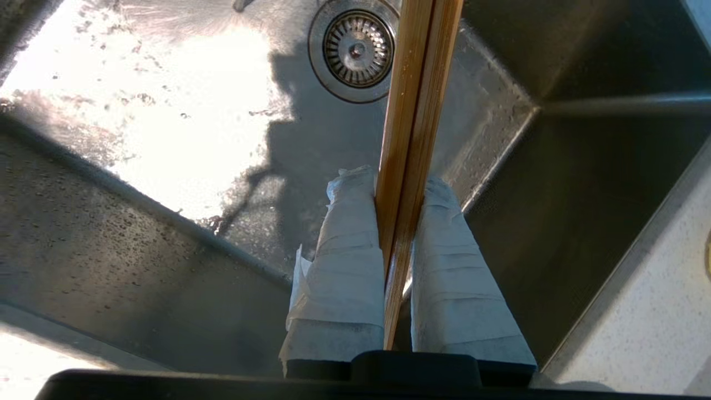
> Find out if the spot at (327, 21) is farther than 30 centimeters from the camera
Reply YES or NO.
YES
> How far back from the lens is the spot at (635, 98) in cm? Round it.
38
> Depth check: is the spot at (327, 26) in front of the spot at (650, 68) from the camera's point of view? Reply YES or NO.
NO
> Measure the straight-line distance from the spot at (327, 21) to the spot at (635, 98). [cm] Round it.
35
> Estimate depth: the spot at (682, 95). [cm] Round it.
34
